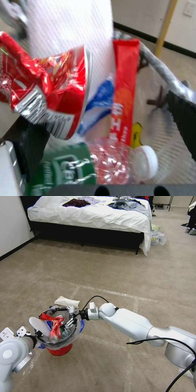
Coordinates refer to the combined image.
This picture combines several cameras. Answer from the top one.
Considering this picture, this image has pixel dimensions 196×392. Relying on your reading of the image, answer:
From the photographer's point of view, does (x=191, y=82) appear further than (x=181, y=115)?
Yes

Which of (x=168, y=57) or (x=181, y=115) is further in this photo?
(x=168, y=57)

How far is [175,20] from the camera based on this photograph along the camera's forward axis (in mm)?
1354

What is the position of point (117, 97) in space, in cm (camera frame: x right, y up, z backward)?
(3.1, 0.1, -20.6)

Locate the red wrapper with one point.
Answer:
(40, 89)

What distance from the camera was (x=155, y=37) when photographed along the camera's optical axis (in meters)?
1.478

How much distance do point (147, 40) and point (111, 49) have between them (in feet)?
4.846

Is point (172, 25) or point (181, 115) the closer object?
point (181, 115)

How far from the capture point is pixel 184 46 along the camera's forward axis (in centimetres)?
140.6

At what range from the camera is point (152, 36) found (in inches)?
58.55

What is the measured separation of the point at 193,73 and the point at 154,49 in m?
0.409

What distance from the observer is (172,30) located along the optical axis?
4.583 feet

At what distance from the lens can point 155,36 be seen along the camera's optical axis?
4.834 feet

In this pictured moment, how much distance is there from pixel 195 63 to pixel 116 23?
0.911 meters

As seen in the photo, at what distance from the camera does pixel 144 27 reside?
1.488 meters

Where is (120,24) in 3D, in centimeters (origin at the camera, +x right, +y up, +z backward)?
(27.3, 65.9, -157.0)

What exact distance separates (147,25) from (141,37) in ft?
0.376

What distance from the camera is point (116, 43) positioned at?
0.205 m
